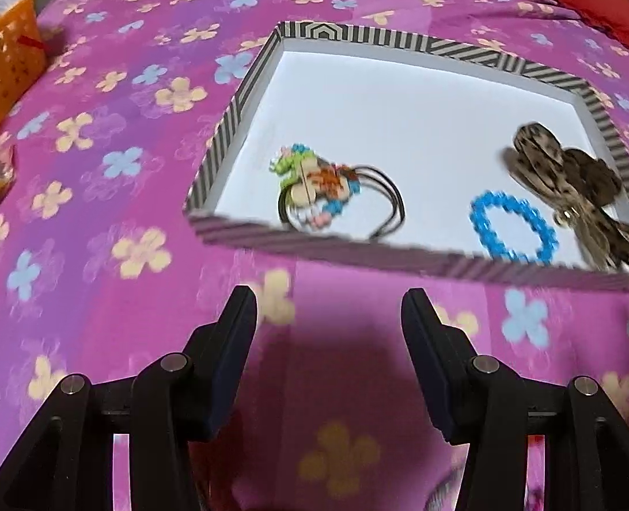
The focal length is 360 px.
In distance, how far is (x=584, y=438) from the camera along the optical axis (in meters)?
0.050

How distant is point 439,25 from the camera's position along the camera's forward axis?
34.2 cm

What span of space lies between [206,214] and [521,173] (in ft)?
0.762

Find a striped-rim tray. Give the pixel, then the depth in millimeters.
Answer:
(447, 49), 278 millimeters

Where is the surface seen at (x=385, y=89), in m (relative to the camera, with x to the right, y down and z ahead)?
(0.063, -0.145, 0.283)

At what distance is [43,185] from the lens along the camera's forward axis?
24.3 cm

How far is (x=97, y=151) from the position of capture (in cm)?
25.9

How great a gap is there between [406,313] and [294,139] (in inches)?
7.25

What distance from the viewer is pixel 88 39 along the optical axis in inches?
14.33

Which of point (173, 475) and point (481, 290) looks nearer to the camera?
point (173, 475)

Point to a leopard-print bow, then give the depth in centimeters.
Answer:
(540,164), 21.6 centimeters

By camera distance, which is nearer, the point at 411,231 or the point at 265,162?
the point at 411,231

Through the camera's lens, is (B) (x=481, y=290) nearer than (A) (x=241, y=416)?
No

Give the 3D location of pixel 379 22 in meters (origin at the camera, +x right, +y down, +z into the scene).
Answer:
(0.072, -0.258, 0.329)

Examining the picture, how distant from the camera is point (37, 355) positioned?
179 mm

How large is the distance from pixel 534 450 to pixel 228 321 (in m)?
0.186

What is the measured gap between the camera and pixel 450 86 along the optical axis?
288 millimetres

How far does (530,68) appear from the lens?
269mm

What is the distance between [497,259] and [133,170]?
0.262 m

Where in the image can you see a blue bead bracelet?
(514, 228)
